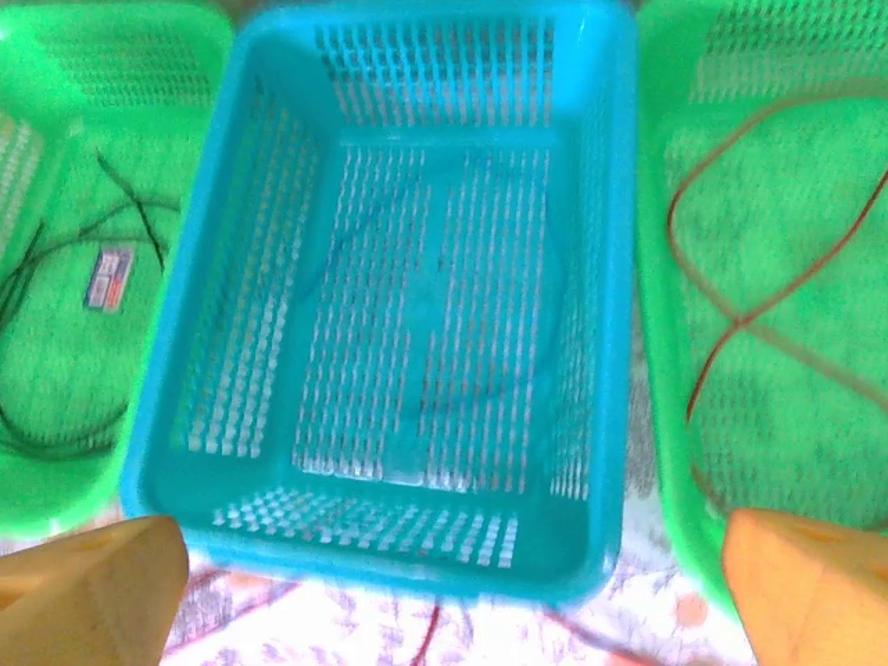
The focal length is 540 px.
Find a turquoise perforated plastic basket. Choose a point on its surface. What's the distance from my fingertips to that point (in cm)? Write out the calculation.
Where the fingertips would meet: at (454, 539), depth ≈ 9.3 cm
Turquoise perforated plastic basket: at (389, 562), depth ≈ 26.1 cm
Forward = object depth - fingertip depth = 26.1 - 9.3 = 16.8 cm
Right of the fingertips ≈ -3.0 cm
Down from the fingertips ≈ 7.6 cm
Straight-line distance = sqrt(forward^2 + right^2 + down^2) = sqrt(16.8^2 + (-3.0)^2 + 7.6^2) = 18.7 cm
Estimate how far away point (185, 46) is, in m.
0.414
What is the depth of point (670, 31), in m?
0.342
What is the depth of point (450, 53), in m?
0.372
